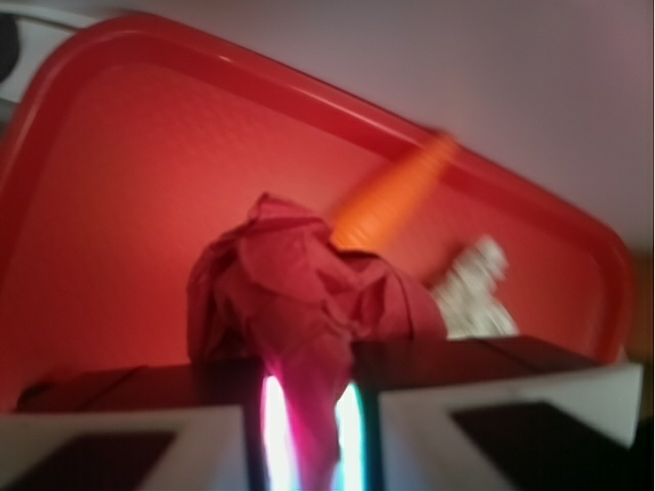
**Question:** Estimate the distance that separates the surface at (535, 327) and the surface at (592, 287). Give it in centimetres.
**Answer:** 5.5

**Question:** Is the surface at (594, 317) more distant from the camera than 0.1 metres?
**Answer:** Yes

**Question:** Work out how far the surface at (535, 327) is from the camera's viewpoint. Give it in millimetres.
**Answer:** 204

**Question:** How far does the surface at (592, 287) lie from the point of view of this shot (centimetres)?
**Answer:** 21.4

